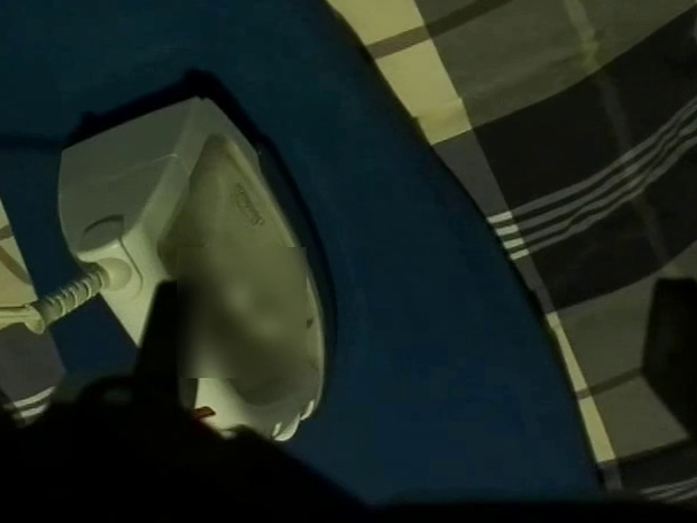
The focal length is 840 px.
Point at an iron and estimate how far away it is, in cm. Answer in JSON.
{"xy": [131, 176], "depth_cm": 41.6}
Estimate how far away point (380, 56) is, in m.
0.48
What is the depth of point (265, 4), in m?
0.45
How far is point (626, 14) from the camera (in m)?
0.48
